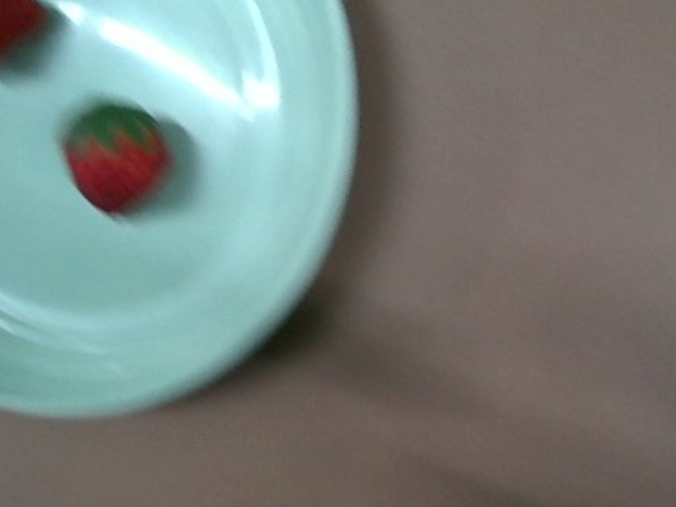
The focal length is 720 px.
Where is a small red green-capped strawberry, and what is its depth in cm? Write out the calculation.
Position in the image: (116, 149)
Edges: (88, 112), (143, 195)
Span in the image = √((143 - 88)² + (195 - 112)²) = 100 px
Real span ≈ 3.0 cm
Distance from the camera = focal length × real span / span in the image = 720 × 3.0 / 100 = 21.6 cm
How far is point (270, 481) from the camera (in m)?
0.260
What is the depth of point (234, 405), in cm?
25.6
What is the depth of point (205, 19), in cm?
23.2
